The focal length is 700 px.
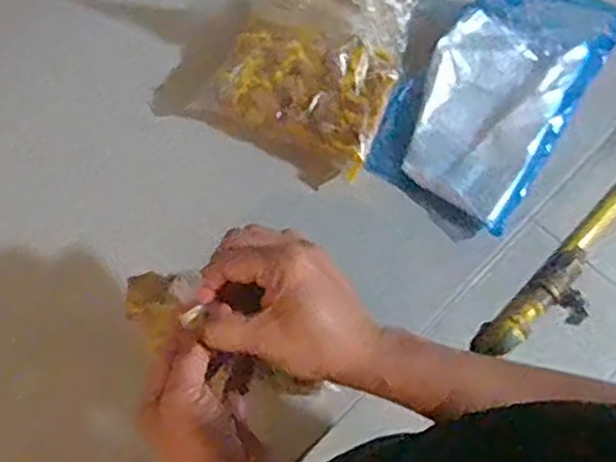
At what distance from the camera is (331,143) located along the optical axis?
0.611 metres

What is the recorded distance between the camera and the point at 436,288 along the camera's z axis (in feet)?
2.067

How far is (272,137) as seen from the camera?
0.623 metres

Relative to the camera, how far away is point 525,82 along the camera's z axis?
64.3 cm

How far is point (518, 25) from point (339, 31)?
16.8 centimetres

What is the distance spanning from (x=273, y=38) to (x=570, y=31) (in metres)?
0.269

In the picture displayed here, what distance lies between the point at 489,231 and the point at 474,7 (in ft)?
0.704

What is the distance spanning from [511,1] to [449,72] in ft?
0.285

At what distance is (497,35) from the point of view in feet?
2.138

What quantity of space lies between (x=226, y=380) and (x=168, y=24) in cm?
37.6

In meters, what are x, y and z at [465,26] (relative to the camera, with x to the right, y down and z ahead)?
(0.145, -0.189, 0.654)

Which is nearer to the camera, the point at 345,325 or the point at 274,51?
the point at 345,325

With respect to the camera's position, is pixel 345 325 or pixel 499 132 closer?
pixel 345 325

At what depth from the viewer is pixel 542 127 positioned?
0.629m

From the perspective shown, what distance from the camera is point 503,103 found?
638 millimetres

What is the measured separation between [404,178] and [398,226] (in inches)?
1.68

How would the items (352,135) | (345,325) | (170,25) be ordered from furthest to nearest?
(170,25), (352,135), (345,325)

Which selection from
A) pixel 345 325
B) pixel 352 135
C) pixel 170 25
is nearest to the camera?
pixel 345 325

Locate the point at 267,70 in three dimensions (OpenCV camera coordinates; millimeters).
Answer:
(-37, -143, 621)

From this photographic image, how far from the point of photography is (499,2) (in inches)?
25.76

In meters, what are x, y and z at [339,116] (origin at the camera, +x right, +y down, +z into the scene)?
(0.027, -0.100, 0.611)

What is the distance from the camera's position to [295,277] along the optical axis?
16.72 inches

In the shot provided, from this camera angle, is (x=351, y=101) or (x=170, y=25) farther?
(x=170, y=25)
